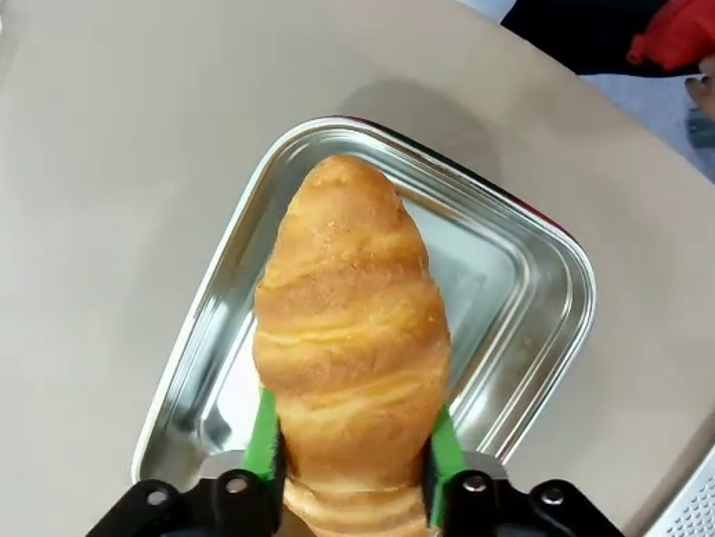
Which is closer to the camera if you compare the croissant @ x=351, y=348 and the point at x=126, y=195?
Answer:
croissant @ x=351, y=348
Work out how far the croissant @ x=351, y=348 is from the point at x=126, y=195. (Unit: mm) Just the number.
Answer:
159
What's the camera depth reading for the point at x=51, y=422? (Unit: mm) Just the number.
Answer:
246
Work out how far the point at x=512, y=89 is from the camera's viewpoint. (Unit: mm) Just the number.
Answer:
202
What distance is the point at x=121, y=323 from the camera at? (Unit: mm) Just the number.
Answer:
232
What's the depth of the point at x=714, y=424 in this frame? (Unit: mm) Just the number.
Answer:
222
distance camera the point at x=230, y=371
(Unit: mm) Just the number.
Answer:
226
